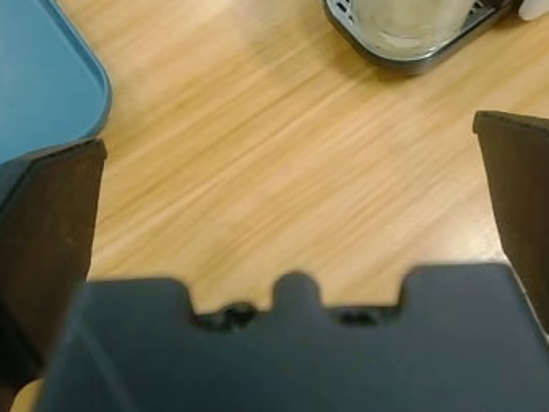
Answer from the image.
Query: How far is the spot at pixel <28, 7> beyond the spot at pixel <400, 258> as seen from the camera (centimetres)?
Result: 5.4 cm
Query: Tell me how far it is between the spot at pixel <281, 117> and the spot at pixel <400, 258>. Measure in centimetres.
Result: 10.4 cm
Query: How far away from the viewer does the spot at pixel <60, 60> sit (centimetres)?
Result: 29.4 cm
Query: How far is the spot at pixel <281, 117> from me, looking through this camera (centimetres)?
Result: 27.9 cm
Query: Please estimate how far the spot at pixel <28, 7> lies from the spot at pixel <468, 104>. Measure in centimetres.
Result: 28.2 cm
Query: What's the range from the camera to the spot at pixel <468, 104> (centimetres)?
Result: 27.4 cm
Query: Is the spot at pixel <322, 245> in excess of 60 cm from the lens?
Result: No
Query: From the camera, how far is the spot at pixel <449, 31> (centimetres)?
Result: 24.9 cm
